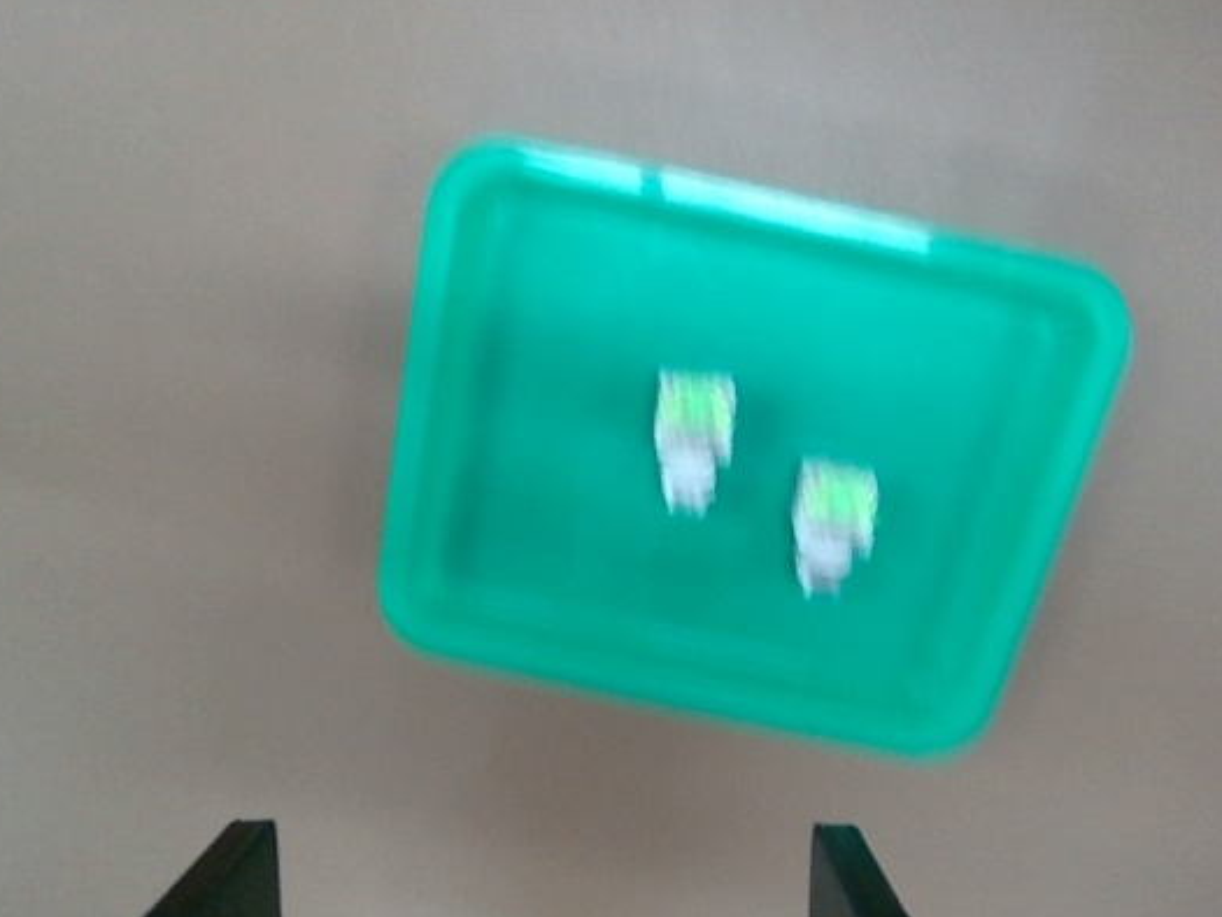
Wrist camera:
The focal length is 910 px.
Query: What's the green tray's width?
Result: 33.2cm
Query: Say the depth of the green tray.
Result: 45.0cm
